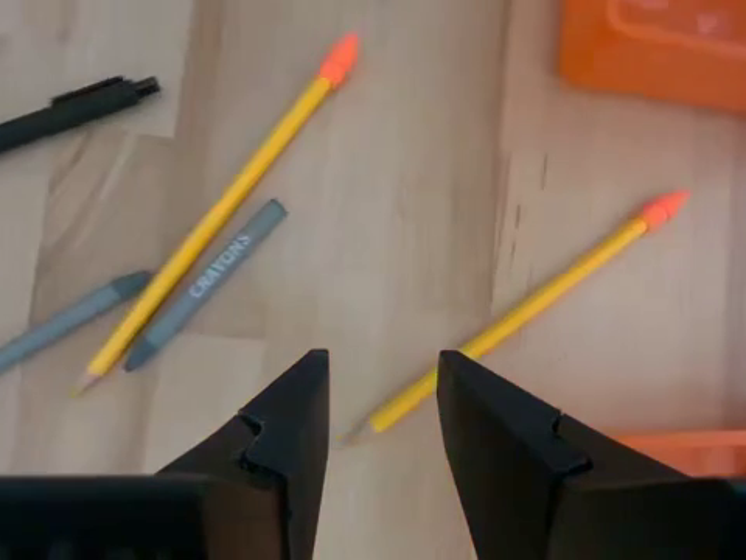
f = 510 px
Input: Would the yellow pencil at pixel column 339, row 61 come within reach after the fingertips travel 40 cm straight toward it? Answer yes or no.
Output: Yes.
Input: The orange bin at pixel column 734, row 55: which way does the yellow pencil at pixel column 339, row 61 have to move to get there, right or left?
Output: Right.
